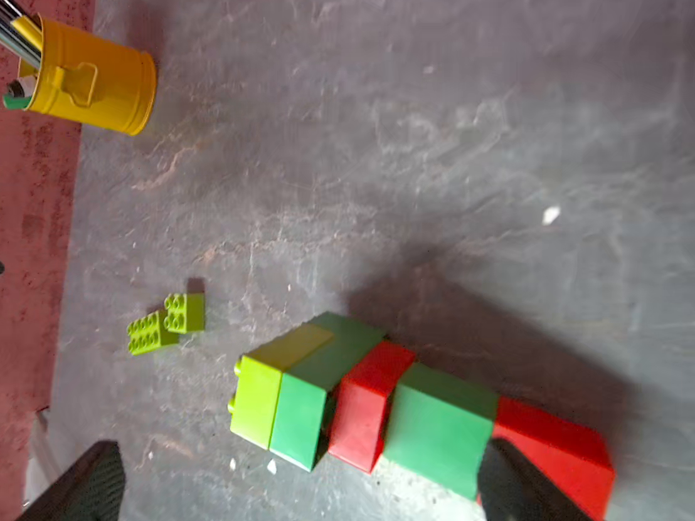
Q: checking depth order, the point at (63, 150) or the point at (645, 139) nearer the camera?
A: The point at (645, 139)
Q: Estimate the distance between the camera and the point at (530, 237).
A: 8.2 inches
Q: Is the point at (570, 79) nearer than 14 inches to the camera or not?
A: Yep
